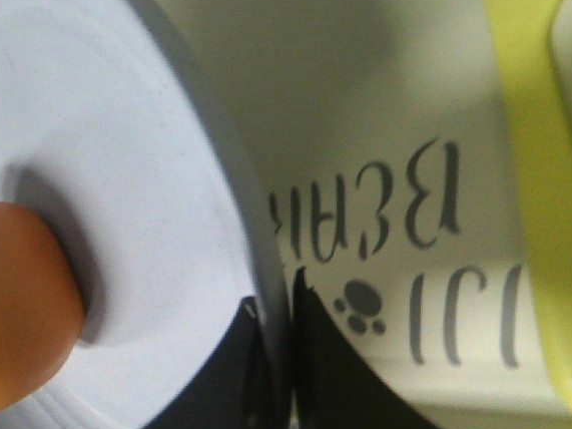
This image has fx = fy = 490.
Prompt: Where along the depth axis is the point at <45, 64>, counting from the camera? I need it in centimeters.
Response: Around 14.5 cm.

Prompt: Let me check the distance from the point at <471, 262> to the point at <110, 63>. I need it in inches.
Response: Around 4.6 in.

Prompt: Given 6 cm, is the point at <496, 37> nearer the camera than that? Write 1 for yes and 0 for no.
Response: 0

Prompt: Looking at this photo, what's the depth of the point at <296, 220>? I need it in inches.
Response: Around 7.6 in.

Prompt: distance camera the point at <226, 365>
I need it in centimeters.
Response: Around 8.3 cm.

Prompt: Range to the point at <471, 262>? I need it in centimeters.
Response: Around 15.1 cm.

